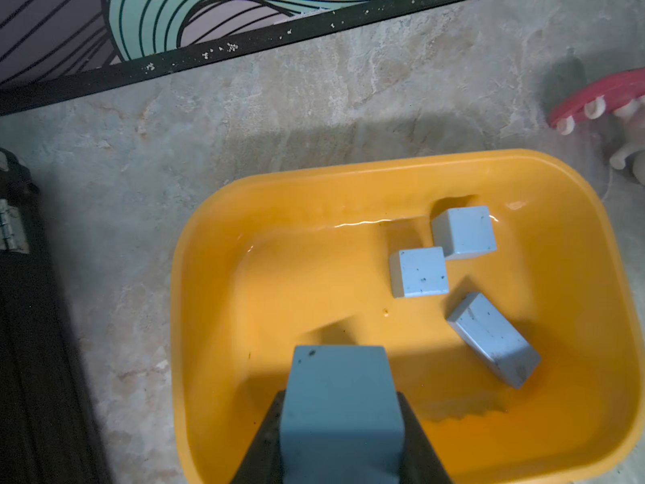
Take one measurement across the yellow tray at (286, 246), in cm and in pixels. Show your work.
True size ~ 24.6 cm
Edges: (171, 323), (635, 314)
Size in the image = sqrt((635 - 171)**2 + (323 - 314)**2) = 464 px
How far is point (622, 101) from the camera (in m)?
0.209
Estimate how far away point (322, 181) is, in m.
0.156
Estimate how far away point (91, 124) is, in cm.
22.0
